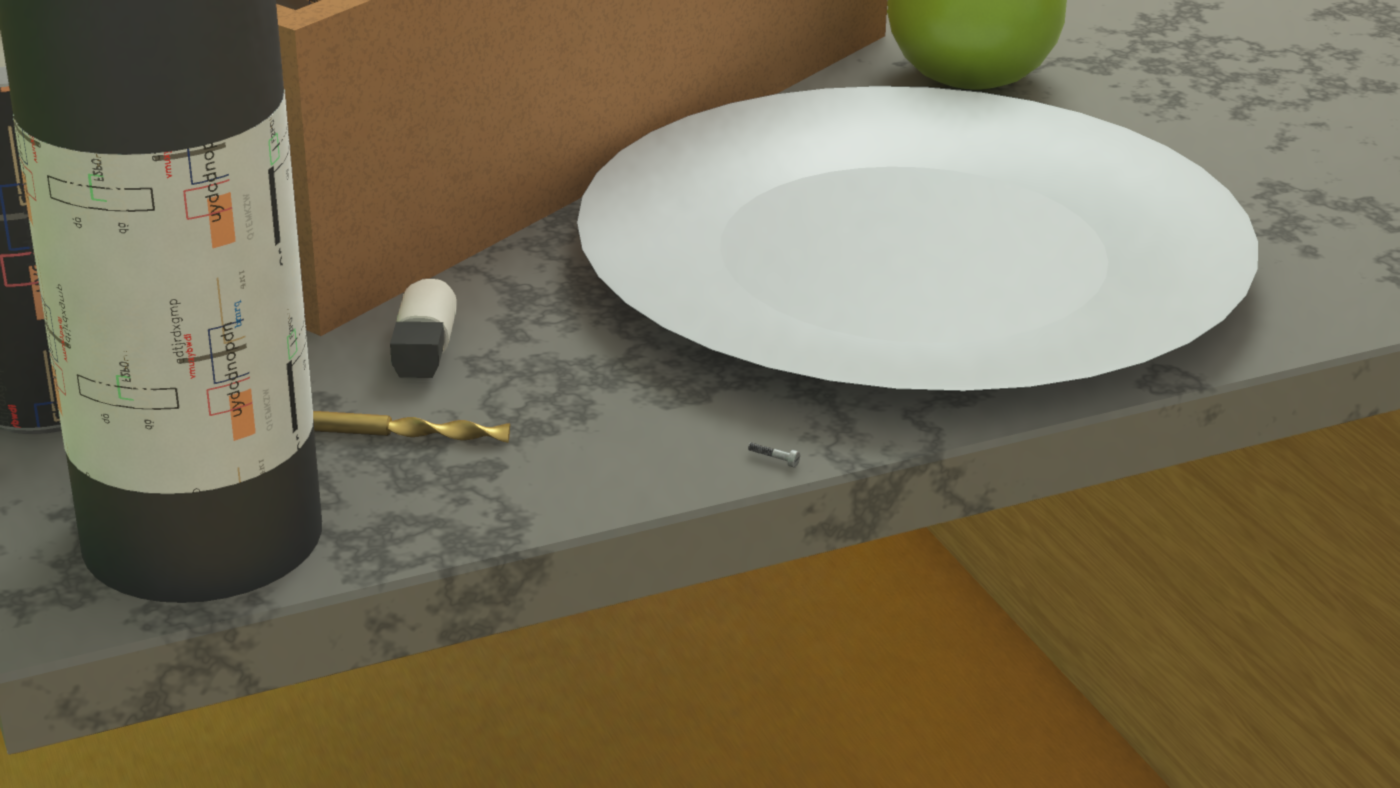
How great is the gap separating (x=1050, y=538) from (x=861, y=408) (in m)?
1.183

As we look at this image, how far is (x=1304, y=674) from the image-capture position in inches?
64.70

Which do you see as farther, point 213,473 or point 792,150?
point 792,150

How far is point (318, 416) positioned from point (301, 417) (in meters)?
0.083

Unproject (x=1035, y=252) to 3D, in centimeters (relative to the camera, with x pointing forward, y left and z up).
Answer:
(89.6, -13.2, 5.6)

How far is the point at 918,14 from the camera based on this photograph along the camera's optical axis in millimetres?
1010

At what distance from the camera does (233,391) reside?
0.666m

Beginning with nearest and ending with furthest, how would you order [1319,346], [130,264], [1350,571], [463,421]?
[130,264] < [463,421] < [1319,346] < [1350,571]

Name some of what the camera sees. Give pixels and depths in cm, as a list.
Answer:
- plug [422,328]: 81.4 cm

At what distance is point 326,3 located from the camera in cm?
80.1

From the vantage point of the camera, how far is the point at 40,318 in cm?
75.4

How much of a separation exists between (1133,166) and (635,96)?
0.209 m

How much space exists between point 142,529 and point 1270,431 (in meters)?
0.407

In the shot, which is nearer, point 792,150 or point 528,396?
point 528,396

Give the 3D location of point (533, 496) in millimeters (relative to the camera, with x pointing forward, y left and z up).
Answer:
(749, 55, -34)

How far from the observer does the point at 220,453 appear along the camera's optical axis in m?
0.673

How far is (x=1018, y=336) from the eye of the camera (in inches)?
32.89

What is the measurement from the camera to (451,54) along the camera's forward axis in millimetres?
849
